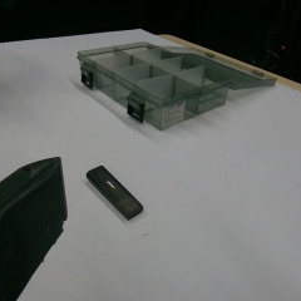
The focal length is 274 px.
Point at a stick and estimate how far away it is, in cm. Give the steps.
Pixel: (114, 192)
Opposite edges: (107, 199), (122, 184)
Apparent size = sqrt((122 - 107)^2 + (199 - 184)^2) = 21 px
Real size: about 1.8 cm
Distance = focal length * real size / apparent size = 274 * 1.8 / 21 = 23.5 cm
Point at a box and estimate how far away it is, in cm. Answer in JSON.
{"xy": [159, 78], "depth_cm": 34.3}
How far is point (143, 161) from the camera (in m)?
0.28
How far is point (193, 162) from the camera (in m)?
0.28
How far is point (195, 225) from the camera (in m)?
0.22
